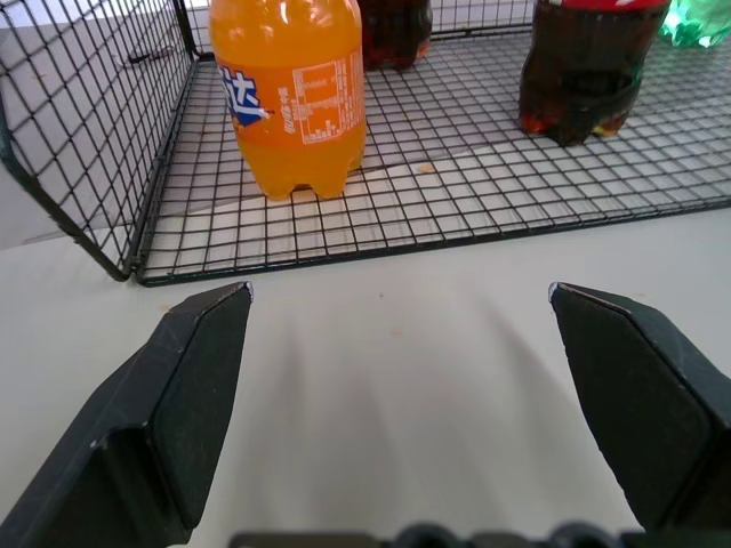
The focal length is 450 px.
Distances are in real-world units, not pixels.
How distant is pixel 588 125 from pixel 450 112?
3.29 inches

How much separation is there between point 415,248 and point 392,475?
97mm

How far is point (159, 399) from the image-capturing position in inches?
2.42

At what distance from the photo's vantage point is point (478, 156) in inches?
9.65

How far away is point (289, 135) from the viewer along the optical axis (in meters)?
0.19

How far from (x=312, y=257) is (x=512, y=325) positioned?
0.275 feet

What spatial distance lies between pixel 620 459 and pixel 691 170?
21.7 cm

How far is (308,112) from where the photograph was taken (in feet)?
0.60

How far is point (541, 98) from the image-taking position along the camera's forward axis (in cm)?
23.4

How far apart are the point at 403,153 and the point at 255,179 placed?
0.09 meters

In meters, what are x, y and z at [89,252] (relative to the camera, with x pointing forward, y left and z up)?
(0.162, 0.099, 0.008)

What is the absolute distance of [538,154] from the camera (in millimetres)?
246

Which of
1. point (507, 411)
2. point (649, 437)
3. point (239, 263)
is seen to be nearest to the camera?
point (649, 437)

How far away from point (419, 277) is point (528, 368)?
0.182ft

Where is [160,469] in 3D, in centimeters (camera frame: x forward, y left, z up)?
(6.2, 2.8, -2.7)

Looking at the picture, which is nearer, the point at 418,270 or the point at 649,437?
the point at 649,437

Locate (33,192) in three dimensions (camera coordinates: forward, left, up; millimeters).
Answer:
(133, 99, 25)

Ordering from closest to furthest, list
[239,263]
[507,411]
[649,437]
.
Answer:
[649,437] → [507,411] → [239,263]

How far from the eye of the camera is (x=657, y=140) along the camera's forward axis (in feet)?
0.84

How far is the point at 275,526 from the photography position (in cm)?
11.7

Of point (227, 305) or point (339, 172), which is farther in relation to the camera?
point (339, 172)

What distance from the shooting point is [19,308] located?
178 millimetres

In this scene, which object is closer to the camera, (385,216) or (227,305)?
(227,305)
